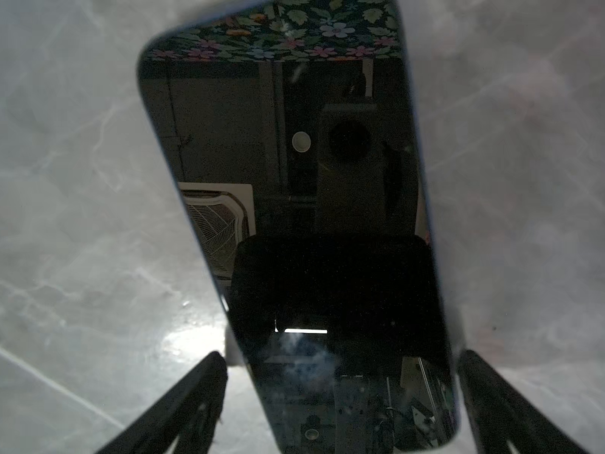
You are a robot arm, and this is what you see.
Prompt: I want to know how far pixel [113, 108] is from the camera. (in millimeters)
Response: 85 mm

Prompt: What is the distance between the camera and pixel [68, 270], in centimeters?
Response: 10.3 cm

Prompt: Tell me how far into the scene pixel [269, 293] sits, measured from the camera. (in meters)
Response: 0.092 m

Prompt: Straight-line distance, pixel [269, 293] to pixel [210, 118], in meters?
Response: 0.056 m

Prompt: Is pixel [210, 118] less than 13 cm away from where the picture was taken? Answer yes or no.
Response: yes

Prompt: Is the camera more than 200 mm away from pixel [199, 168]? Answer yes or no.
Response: no

